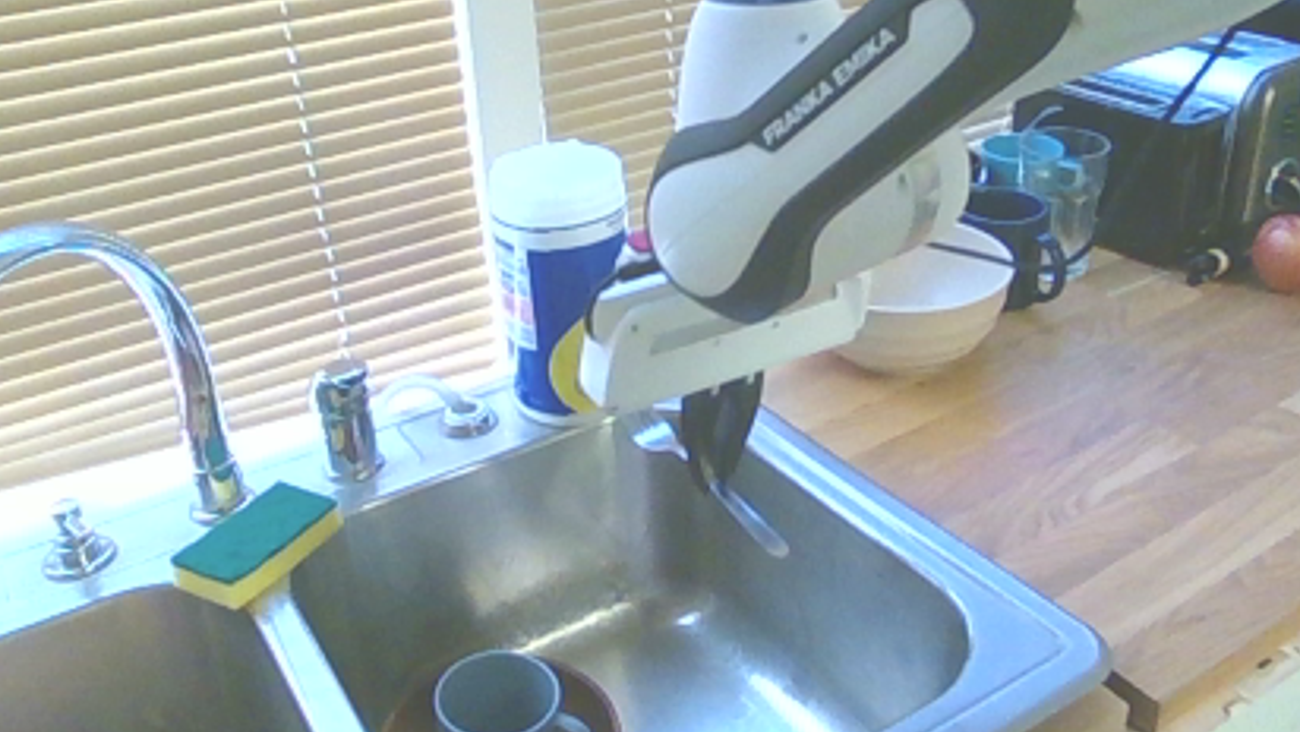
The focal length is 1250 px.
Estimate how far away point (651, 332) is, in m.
0.738
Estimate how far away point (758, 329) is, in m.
0.784
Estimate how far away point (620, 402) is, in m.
0.750
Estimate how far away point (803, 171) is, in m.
0.543
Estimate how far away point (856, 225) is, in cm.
59.9
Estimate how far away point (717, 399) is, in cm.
80.5
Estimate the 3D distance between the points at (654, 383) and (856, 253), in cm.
19.5
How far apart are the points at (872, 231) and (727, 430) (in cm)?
25.7
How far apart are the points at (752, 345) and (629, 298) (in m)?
0.100
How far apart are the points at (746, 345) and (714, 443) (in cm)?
8.0
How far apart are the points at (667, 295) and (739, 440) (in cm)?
14.9
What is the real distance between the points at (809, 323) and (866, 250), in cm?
19.9
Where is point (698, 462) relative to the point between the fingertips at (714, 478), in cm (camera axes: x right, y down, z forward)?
-1.1, -1.3, -0.9
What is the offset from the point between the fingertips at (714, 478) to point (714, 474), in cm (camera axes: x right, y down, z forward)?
-0.1, -0.6, -1.9
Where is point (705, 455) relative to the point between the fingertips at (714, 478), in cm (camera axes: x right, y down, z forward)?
-0.8, -2.0, -2.4
